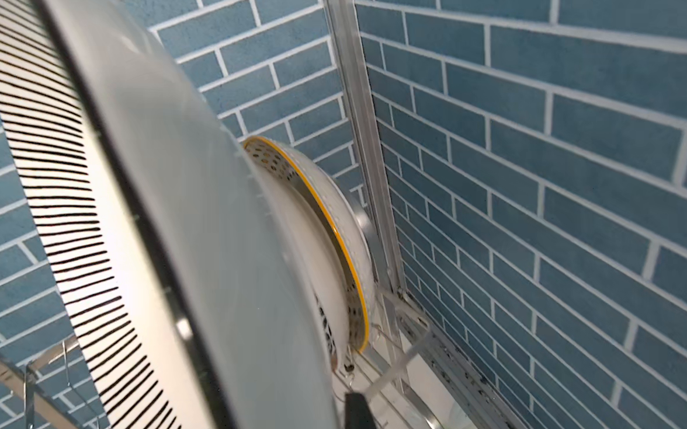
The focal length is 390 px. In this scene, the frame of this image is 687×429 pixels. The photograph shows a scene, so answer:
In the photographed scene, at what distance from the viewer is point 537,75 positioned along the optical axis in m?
0.316

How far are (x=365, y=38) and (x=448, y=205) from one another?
241mm

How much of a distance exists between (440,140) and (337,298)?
26.2 centimetres

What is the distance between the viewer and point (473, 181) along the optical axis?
1.497 feet

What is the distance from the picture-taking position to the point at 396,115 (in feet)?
1.814

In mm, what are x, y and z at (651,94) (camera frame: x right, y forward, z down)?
(188, 250, -70)

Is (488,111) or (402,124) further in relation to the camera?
(402,124)

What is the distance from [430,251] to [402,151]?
167 millimetres

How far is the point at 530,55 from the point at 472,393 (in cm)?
48.9

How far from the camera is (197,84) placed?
1.649ft

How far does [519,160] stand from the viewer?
377 millimetres

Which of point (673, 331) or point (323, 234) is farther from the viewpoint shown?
point (673, 331)

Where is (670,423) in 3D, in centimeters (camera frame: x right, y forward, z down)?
(27.2, 36.2, 16.1)

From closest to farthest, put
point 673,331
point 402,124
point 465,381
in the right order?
1. point 673,331
2. point 402,124
3. point 465,381

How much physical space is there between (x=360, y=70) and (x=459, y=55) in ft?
0.719

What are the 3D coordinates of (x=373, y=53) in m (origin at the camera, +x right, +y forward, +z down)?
(0.040, 0.534, -0.208)

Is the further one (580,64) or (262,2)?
(262,2)

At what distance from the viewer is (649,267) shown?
0.310 m

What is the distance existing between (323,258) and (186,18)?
35.8cm

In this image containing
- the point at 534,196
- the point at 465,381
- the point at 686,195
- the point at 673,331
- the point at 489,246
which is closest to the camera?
the point at 686,195

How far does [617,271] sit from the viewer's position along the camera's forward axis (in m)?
0.337

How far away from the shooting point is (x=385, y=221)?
738 millimetres

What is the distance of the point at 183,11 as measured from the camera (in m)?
0.457
